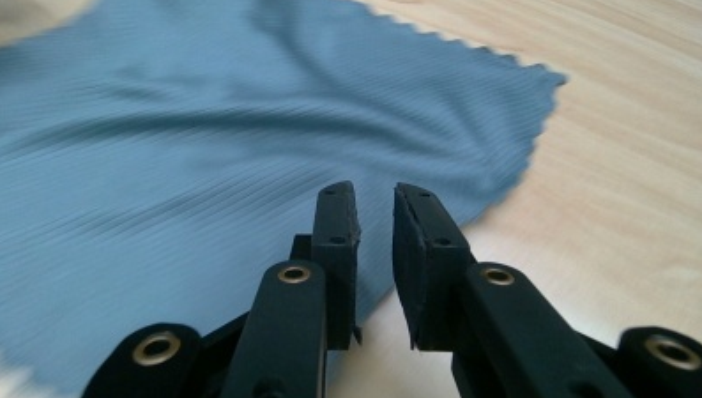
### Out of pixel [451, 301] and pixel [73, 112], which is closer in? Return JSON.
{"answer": "pixel [451, 301]"}

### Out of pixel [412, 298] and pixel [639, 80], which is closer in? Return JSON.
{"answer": "pixel [412, 298]"}

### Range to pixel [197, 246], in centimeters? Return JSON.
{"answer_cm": 14.1}

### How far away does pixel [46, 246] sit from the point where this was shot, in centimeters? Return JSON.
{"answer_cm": 13.8}

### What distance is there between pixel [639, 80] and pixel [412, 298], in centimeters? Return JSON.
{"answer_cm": 19.1}

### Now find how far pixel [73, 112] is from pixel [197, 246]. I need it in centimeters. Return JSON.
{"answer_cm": 9.4}

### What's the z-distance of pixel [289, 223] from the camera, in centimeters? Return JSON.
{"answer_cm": 14.7}

